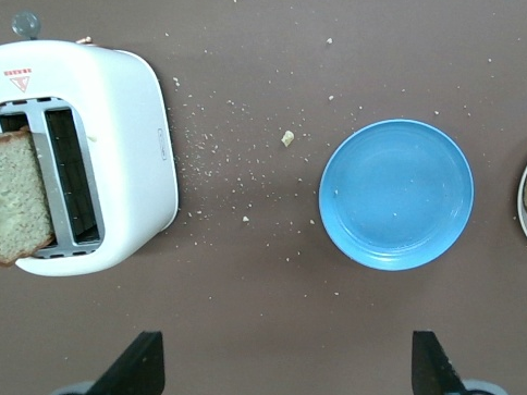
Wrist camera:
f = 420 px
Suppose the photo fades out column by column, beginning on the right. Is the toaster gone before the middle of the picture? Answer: no
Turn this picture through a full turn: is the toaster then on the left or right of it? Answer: left
